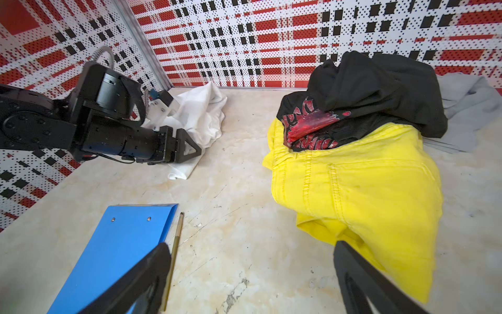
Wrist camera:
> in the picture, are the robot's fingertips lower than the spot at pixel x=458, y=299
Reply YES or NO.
NO
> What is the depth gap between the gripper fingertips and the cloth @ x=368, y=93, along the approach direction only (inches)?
7 inches
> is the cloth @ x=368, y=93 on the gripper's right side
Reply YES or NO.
YES
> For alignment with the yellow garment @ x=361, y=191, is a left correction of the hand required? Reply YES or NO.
NO
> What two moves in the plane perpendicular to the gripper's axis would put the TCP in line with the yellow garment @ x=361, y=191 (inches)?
right by 5 inches and down by 2 inches
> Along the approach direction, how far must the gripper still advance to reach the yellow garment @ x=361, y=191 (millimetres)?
116 millimetres
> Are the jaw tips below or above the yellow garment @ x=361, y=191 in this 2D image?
below
